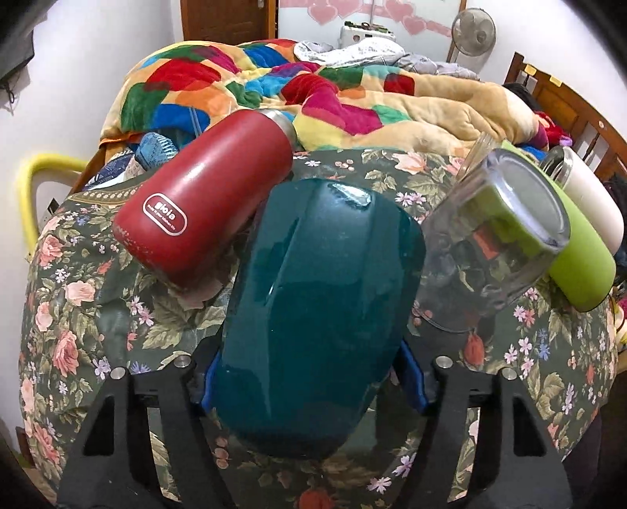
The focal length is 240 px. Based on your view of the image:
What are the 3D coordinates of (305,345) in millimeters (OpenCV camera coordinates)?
(-2, 27, 65)

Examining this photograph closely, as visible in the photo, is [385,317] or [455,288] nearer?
[385,317]

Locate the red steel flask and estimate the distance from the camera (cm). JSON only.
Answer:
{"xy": [203, 207], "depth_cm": 10.0}

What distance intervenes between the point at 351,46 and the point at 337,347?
3.228 feet

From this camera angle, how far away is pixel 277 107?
429 millimetres

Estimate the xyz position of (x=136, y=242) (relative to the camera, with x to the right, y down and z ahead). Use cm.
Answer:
(-7.4, -0.4, 8.1)

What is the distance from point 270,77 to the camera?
1.645 feet

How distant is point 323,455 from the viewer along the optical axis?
0.07 metres

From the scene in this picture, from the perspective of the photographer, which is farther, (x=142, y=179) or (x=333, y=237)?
(x=142, y=179)

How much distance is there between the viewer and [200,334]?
0.11 metres

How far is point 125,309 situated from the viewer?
0.424 feet

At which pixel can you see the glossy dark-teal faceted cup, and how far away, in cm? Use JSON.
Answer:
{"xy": [317, 313], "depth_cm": 6.6}

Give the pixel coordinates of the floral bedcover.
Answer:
(78, 313)

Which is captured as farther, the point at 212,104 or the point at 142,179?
the point at 212,104

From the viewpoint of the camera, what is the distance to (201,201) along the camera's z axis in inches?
3.92

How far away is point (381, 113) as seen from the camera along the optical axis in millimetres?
423

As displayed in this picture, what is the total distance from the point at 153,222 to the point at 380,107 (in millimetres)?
500

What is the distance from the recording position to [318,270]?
0.07 meters

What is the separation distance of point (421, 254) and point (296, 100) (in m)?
0.48

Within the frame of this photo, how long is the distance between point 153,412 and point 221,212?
4.58 inches
